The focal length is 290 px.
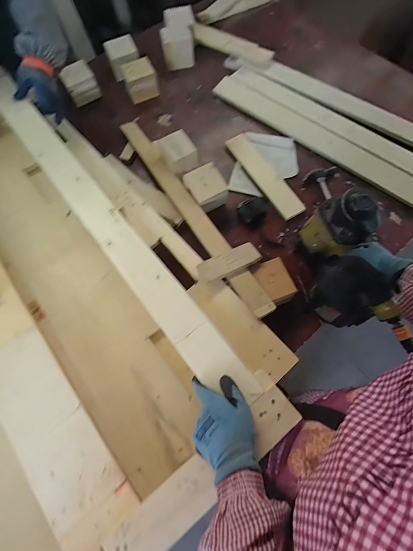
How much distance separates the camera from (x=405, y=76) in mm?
1037

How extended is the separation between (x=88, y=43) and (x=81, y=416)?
207.3cm

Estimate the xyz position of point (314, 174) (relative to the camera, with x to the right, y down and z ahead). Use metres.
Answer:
(0.316, -0.295, 0.848)

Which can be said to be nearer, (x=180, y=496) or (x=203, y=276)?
(x=180, y=496)

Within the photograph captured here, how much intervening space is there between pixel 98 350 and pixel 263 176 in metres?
0.617

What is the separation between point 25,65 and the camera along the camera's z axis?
69.6cm

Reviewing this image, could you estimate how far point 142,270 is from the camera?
0.530 metres

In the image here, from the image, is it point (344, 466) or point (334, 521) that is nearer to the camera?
point (334, 521)

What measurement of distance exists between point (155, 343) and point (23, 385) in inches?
9.05

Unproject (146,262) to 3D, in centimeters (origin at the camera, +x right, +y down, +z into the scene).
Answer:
(-11.2, -2.4, 53.5)

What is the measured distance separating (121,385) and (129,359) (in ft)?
0.161

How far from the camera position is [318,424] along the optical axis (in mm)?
424

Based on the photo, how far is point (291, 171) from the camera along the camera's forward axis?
855 millimetres

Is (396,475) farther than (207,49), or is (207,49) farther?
(207,49)

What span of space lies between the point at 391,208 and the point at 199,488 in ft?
2.697

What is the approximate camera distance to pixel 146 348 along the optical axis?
574 millimetres

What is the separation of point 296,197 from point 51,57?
71.5cm

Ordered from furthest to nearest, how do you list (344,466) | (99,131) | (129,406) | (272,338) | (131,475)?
(99,131)
(272,338)
(129,406)
(131,475)
(344,466)

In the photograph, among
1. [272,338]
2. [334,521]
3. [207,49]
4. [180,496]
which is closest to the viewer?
[334,521]

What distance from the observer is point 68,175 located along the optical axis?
62.2 centimetres

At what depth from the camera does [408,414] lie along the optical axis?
0.878 feet

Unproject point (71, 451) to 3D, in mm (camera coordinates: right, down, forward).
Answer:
(-211, 274, 450)

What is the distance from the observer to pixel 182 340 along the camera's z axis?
1.597ft
